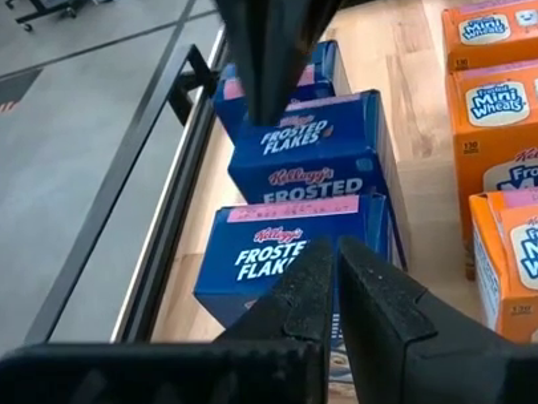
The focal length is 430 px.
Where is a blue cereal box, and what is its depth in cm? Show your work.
Position in the image: (262, 233)
Opposite edges: (198, 278), (385, 203)
Apparent size = sqrt((385 - 198)^2 + (278 - 203)^2) = 201 px
Real size: about 7.7 cm
Distance from the camera = focal length * real size / apparent size = 430 * 7.7 / 201 = 16.5 cm
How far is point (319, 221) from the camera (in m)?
0.162
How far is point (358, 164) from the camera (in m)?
0.178
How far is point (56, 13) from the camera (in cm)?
396.6
